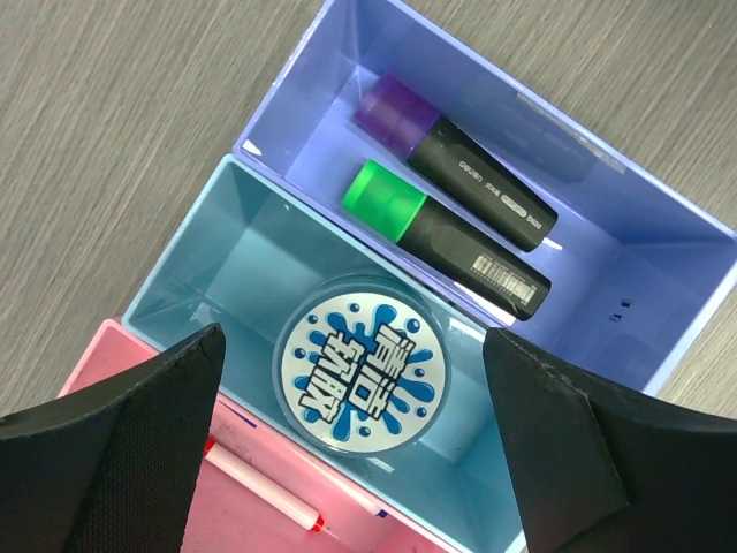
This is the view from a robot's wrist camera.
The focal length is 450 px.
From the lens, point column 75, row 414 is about 7.7 cm away.
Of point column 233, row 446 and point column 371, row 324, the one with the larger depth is point column 233, row 446.
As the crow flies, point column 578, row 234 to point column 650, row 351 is 7.7 cm.
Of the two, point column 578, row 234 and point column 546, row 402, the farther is point column 578, row 234.
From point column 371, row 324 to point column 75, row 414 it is 9.6 cm.
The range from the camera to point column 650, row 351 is 16.0 cm.
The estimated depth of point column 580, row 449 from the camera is 8.8 cm.
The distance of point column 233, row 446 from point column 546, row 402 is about 18.6 cm.
